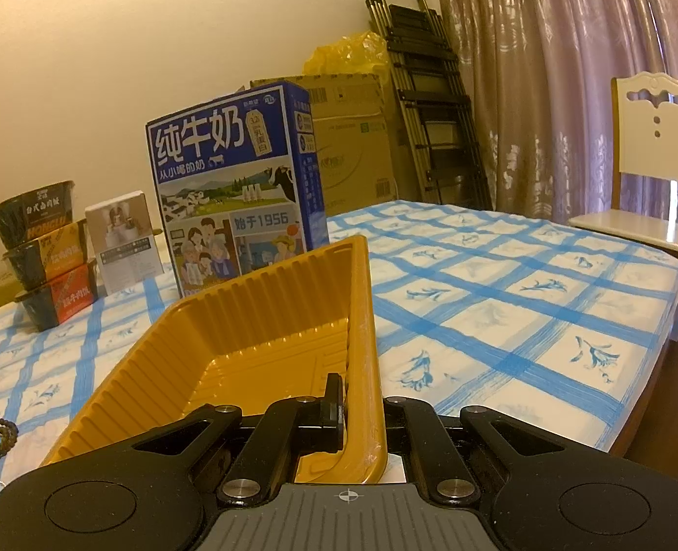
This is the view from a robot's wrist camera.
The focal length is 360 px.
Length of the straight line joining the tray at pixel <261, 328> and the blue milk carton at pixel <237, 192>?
About 20.4 cm
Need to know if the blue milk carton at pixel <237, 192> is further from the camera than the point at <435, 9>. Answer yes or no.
No
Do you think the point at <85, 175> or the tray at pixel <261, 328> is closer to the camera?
The tray at pixel <261, 328>
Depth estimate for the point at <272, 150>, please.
About 41.5 cm
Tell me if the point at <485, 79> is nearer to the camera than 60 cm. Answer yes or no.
No
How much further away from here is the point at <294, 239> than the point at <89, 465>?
About 40.0 cm
